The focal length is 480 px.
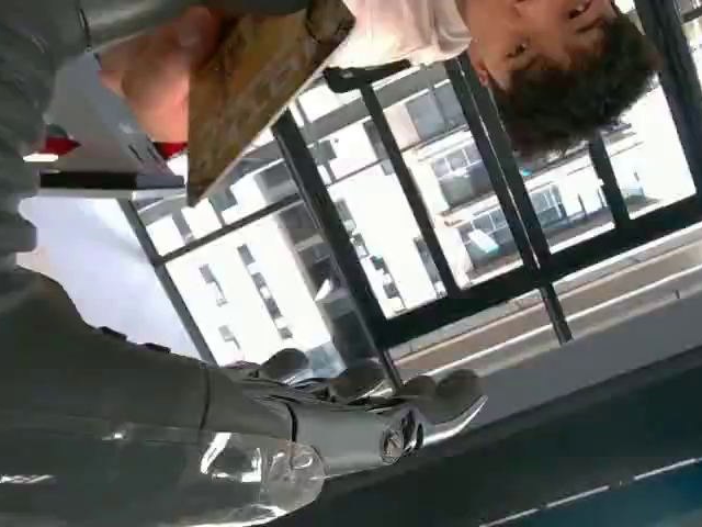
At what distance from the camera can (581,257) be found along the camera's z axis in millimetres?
3721

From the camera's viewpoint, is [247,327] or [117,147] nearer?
[117,147]

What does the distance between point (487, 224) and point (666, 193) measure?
4.579 feet

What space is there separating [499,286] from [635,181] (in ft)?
4.28

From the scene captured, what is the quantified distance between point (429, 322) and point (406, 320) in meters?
0.19

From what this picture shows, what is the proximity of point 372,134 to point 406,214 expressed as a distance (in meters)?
0.67

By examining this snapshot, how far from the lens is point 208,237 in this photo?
4.02m

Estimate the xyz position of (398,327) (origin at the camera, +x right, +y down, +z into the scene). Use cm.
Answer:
(40.2, 53.8, 397.8)

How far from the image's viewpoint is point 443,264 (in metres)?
3.85

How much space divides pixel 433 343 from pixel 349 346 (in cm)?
73.2

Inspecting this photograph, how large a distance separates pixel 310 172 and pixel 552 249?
2.00m

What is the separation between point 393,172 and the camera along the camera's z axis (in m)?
3.69

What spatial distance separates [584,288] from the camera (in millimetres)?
3844

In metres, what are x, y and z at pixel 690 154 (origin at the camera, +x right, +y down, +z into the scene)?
(2.582, -0.831, 3.543)

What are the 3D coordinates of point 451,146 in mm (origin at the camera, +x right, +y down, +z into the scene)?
(766, -891, 3609)

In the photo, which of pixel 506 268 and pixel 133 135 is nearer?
pixel 133 135

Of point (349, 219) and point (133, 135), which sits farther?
point (349, 219)

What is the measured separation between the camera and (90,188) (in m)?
1.05

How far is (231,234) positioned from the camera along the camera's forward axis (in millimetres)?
3991

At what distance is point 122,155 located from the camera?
1118 mm

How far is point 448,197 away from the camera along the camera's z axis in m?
3.71
